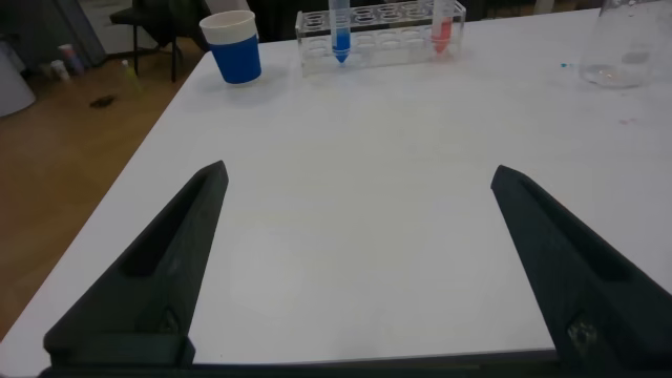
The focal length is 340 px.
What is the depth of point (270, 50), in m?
0.603
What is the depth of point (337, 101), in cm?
44.9
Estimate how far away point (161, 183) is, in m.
0.360
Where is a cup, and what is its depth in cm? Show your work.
Pixel: (234, 61)
Endpoints: (211, 50), (257, 44)
Apparent size = sqrt((257 - 211)**2 + (50 - 44)**2) = 46 px
Physical size ~ 6.3 cm
Distance from the camera = focal length * physical size / apparent size = 340 * 6.3 / 46 = 46.6 cm
